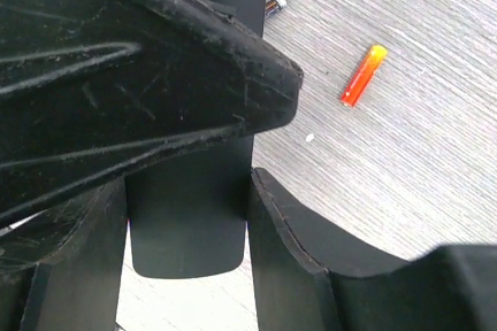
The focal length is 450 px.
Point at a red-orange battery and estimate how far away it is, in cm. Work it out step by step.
Location: (374, 58)
Edges: (345, 103), (381, 46)
Size in the image = sqrt((381 - 345)**2 + (103 - 46)**2) = 67 px
True size ~ 4.3 cm
Distance = focal length * true size / size in the image = 450 * 4.3 / 67 = 28.9 cm
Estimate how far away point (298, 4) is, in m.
0.31
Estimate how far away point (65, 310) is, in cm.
7.7
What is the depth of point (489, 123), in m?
0.28
